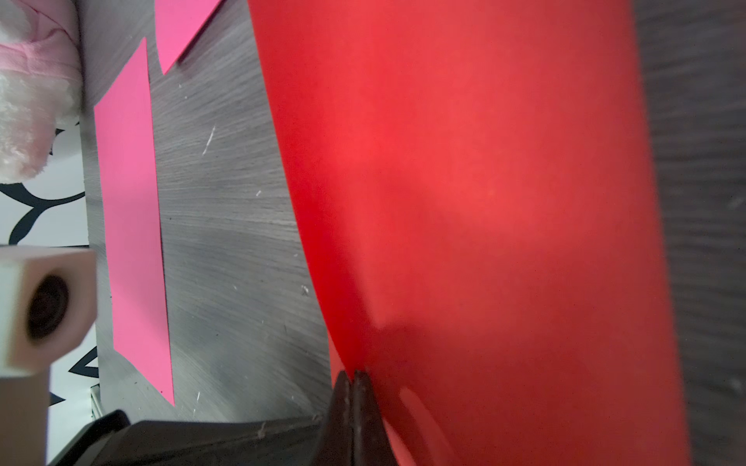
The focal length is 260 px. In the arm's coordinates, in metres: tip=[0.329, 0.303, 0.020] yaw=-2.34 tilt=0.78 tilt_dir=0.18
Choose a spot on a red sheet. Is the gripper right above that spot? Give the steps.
Red sheet: pixel (459, 117)
Spot straight below the gripper: (364, 382)
Gap right in the image ≈ 0.034 m
Gap up in the image ≈ 0.080 m
Image right, in the arm's axes = (cos(yaw), sin(yaw)) = (cos(-2.34), sin(-2.34)) = (-0.696, -0.718)
Image up, in the arm's axes = (-sin(yaw), cos(yaw)) = (0.718, -0.696)
Move = gap right × image right + gap up × image up = 0.034 × (-0.696, -0.718) + 0.080 × (0.718, -0.696) = (0.034, -0.080) m
Target = tip + move = (0.329, 0.303) + (0.034, -0.080) = (0.363, 0.223) m
Distance to move = √(0.034² + (-0.080)²) = 0.087 m
Lined up (within 0.02 m)? 0.087 ≥ 0.02, so no
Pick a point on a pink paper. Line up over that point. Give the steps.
Pink paper: pixel (122, 112)
Spot straight below the gripper: (364, 382)
Gap right in the image ≈ -0.292 m
Gap up in the image ≈ 0.155 m
Image right, in the arm's axes = (cos(yaw), sin(yaw)) = (cos(-2.34), sin(-2.34)) = (-0.696, -0.718)
Image up, in the arm's axes = (-sin(yaw), cos(yaw)) = (0.718, -0.696)
Move = gap right × image right + gap up × image up = -0.292 × (-0.696, -0.718) + 0.155 × (0.718, -0.696) = (0.315, 0.102) m
Target = tip + move = (0.329, 0.303) + (0.315, 0.102) = (0.644, 0.405) m
Distance to move = √(0.315² + 0.102²) = 0.331 m
Lined up already (within 0.02 m)? 0.331 ≥ 0.02, so no
